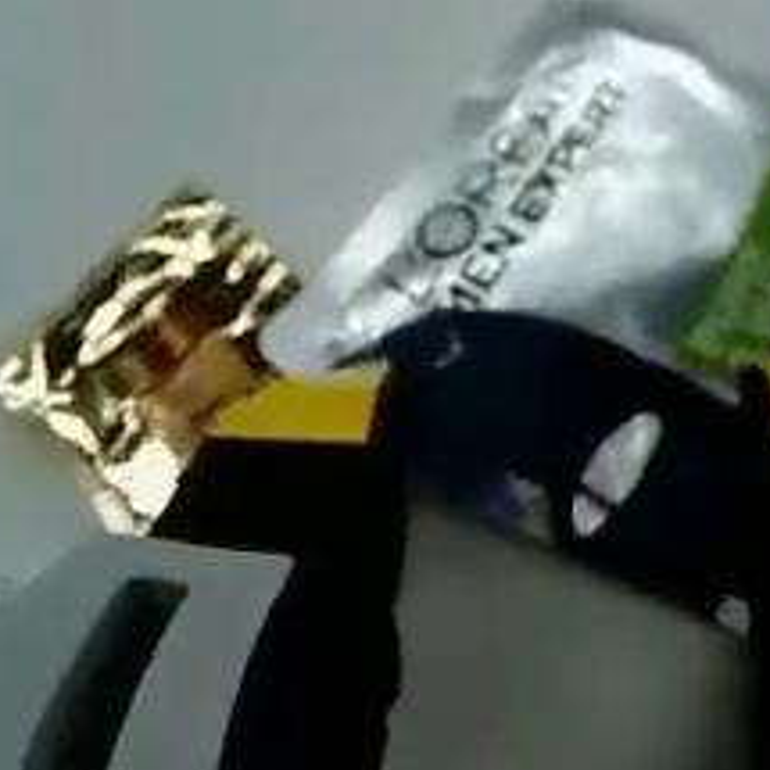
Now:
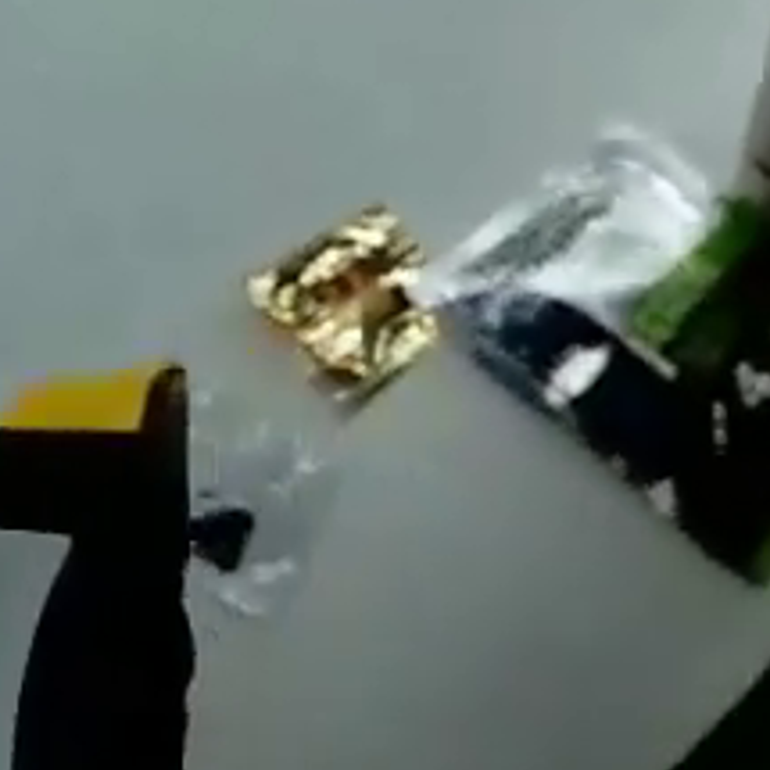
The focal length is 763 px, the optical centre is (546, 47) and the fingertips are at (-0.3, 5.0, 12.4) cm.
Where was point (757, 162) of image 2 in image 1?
out of view
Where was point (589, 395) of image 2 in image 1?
[633, 498]
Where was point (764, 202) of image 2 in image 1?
out of view
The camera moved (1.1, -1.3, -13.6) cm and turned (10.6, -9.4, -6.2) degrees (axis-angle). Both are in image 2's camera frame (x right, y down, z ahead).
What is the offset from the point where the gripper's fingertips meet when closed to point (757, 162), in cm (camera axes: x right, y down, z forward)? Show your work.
Same point in image 1: out of view, so can't triangulate
Depth by eye ~ 26.5 cm
Right of the camera ~ 7.6 cm
Down from the camera ~ 4.1 cm
Offset = (right, down, depth) - fingertips = (7.6, 4.1, 26.5) - (-0.3, 5.0, 12.4) = (7.9, -0.9, 14.1) cm
Between the fingers? no
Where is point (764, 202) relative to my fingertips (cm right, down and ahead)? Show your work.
Same point in image 1: out of view, so can't triangulate
Depth by eye ~ 27.5 cm
Right of the camera ~ 8.2 cm
Down from the camera ~ 5.8 cm
Offset = (right, down, depth) - fingertips = (8.2, 5.8, 27.5) - (-0.3, 5.0, 12.4) = (8.5, 0.8, 15.1) cm
Between the fingers? no
